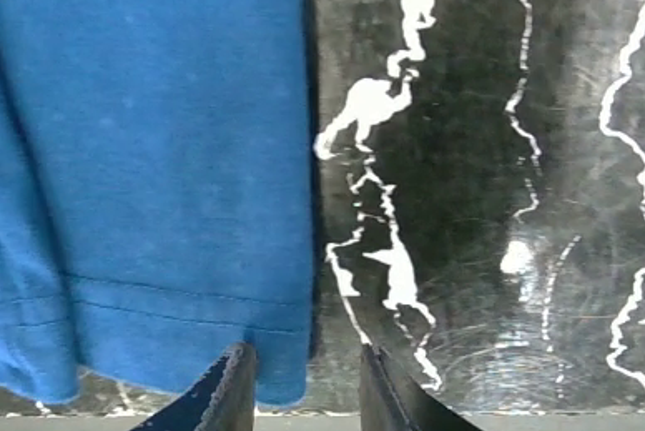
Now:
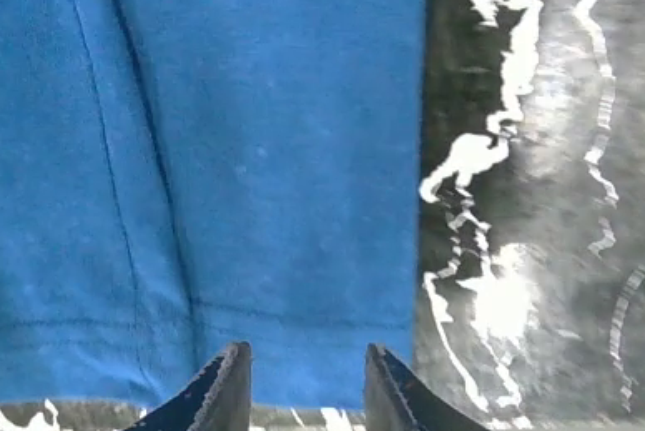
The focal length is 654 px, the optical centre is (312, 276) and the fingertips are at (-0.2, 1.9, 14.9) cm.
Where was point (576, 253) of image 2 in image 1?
[496, 220]
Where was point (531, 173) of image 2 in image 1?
[439, 125]
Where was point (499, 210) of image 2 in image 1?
[403, 168]
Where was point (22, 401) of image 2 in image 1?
out of view
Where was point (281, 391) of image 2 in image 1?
[170, 372]
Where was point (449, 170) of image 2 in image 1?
[345, 122]
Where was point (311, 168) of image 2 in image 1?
[184, 120]
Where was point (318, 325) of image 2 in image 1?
[207, 300]
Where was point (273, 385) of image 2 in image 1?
[162, 365]
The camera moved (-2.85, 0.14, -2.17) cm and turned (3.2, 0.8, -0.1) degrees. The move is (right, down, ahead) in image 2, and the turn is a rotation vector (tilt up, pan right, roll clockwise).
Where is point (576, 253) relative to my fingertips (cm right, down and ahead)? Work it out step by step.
In image 1: (496, 220)
Lens distortion: small
Without the rotation = (496, 220) rotated by (-3.2, -0.8, 0.1) degrees = (486, 257)
Shift in x = 486 − 576 = -90 px
Pixels from centre = 486 − 312 = 174 px
Depth = (focal length × move right − pixels from centre × move ahead) ÷ shift = (654 × (-2.85) − 174 × (-2.17)) ÷ (-90) = (-1863.9 − (-377.58)) ÷ (-90) = -1486.32 ÷ (-90) = 16.5 cm
Right of the camera = (x − centre x) × depth ÷ focal length = (576 − 312) × 16.5 ÷ 654 = 6.7 cm
Down from the camera = (y − centre y) × depth ÷ focal length = (253 − 276) × 16.5 ÷ 654 = -0.6 cm
From the fingertips = (right, down, depth) − fingertips = (6.7, -0.6, 16.5) − (-0.2, 1.9, 14.9) = (6.9, -2.5, 1.6) cm
Between the fingers? no
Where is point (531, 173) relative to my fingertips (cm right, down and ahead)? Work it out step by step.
In image 1: (439, 125)
Lens distortion: small
Without the rotation = (439, 125) rotated by (-3.2, -0.8, 0.1) degrees = (428, 164)
Shift in x = 428 − 531 = -103 px
Pixels from centre = 428 − 312 = 116 px
Depth = (focal length × move right − pixels from centre × move ahead) ÷ shift = (654 × (-2.85) − 116 × (-2.17)) ÷ (-103) = (-1863.9 − (-251.72)) ÷ (-103) = -1612.18 ÷ (-103) = 15.7 cm
Right of the camera = (x − centre x) × depth ÷ focal length = (531 − 312) × 15.7 ÷ 654 = 5.3 cm
Down from the camera = (y − centre y) × depth ÷ focal length = (173 − 276) × 15.7 ÷ 654 = -2.5 cm
From the fingertips = (right, down, depth) − fingertips = (5.3, -2.5, 15.7) − (-0.2, 1.9, 14.9) = (5.5, -4.4, 0.8) cm
Between the fingers? no
